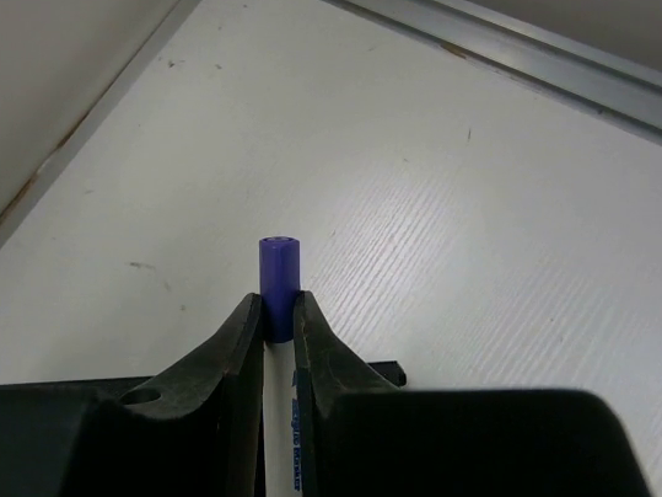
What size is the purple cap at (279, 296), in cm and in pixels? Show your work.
Actual size ≈ 3.2 cm
Edge pixels: (278, 237), (281, 341)
Size in the image = sqrt((281 - 278)^2 + (341 - 237)^2) = 104 px
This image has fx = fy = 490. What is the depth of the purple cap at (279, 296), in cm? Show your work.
Distance = focal length * actual size / size in the image = 490 * 3.2 / 104 = 15.1 cm
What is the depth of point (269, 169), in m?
0.372
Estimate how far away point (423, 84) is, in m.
0.364
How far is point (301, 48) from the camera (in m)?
0.400
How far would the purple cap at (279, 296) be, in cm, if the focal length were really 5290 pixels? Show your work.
Distance = focal length * actual size / size in the image = 5290 * 3.2 / 104 = 162.8 cm
